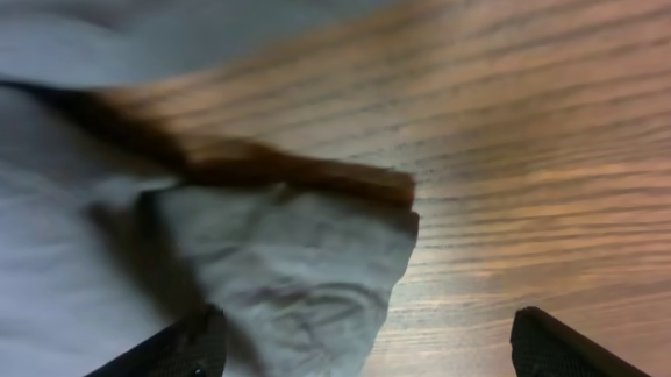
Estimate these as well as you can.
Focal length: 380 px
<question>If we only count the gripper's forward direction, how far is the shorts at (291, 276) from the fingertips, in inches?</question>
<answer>Roughly 2.4 inches.</answer>
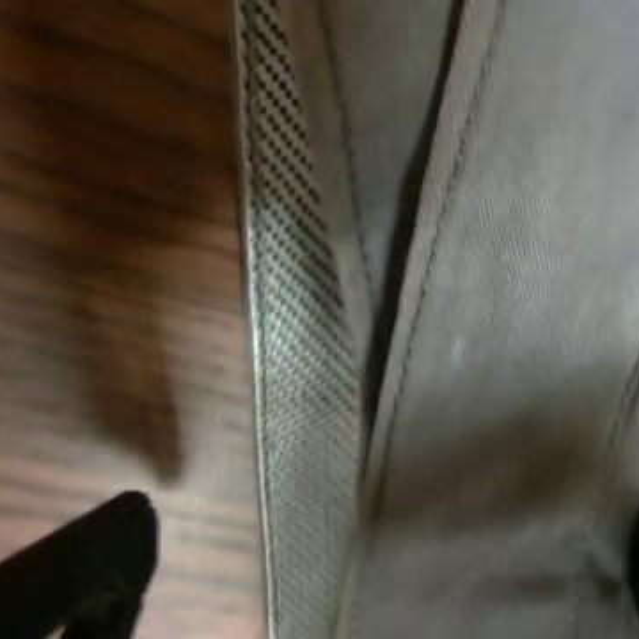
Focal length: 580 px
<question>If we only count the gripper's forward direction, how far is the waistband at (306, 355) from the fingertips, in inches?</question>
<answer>Roughly 0.5 inches.</answer>
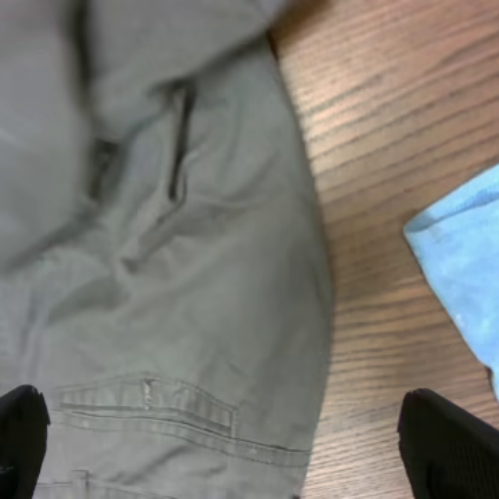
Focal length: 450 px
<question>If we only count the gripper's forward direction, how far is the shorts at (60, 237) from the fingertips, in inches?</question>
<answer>Roughly 8.8 inches.</answer>
